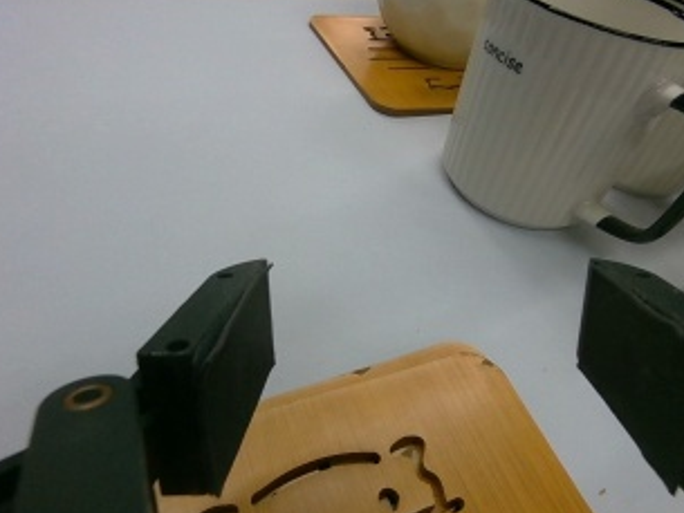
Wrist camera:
- Which object has the greater depth, the wooden coaster seen at x=407, y=458 or point x=478, y=227?
- Point x=478, y=227
- How much distance lies between point x=216, y=435 and the wooden coaster seen at x=407, y=458, point to point in centimeters? Say it as you would aloud.
- Eight centimetres
- From where this photo was taken, how far away is point x=420, y=462 in centimeters? Say it as you would aloud.
- Fourteen centimetres
- Estimate depth: point x=503, y=296. (Unit: centimeters) Say it as you would aloud.
- Twenty centimetres
- Is point x=633, y=12 at less than 9 centimetres from the camera?
- No
- How much distance lies between point x=633, y=12 and point x=478, y=227, point to point in centimeters? Say it as you would aloud.
- Twelve centimetres
